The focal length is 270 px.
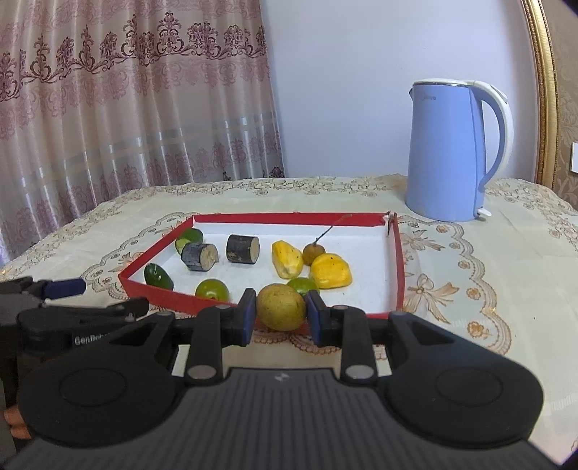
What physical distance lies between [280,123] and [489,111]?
104.2 centimetres

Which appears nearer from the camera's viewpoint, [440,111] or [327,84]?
[440,111]

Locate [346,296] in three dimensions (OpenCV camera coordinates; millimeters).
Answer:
(65, 67, 262)

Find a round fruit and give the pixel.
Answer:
(281, 306)

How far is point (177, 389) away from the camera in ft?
0.162

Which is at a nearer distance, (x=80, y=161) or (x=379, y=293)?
(x=379, y=293)

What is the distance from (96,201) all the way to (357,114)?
115.9cm

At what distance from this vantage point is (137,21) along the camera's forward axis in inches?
29.43

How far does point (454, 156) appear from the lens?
34.5 cm

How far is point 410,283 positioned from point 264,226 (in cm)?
22.5

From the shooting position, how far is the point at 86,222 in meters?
0.612

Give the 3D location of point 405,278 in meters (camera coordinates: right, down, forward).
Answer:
(0.137, 0.053, 0.272)

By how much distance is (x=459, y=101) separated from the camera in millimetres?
307

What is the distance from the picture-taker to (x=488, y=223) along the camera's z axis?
0.352m

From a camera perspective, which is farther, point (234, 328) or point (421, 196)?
point (421, 196)

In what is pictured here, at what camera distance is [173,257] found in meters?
0.381

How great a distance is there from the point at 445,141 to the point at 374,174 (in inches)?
33.98

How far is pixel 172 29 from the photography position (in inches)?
33.12
